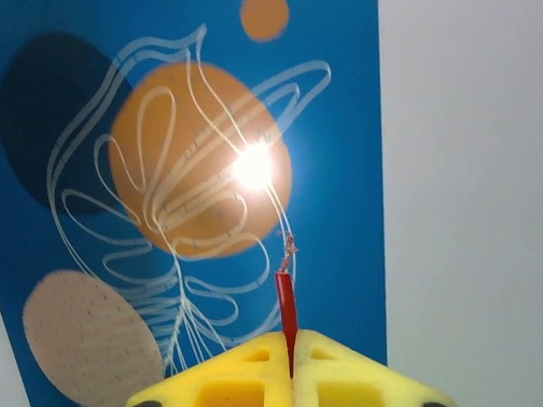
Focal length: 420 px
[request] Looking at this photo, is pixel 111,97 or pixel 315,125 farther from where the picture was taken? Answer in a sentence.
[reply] Checking pixel 111,97 against pixel 315,125, the farther from the camera turns out to be pixel 111,97.
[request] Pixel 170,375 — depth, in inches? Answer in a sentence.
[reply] In this image, the depth of pixel 170,375 is roughly 16.5 in.
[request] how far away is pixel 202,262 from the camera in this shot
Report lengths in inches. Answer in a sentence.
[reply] From the viewpoint of this photo, pixel 202,262 is 14.4 in away.
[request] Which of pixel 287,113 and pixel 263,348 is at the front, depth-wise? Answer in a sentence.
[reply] Measured from the camera, the closer of pixel 287,113 and pixel 263,348 is pixel 263,348.
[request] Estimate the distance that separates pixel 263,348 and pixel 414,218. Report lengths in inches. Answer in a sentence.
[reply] In the real scene, pixel 263,348 and pixel 414,218 are separated by 9.3 in, point to point.
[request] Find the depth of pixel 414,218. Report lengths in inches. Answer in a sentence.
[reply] The distance from the camera to pixel 414,218 is 11.6 in.
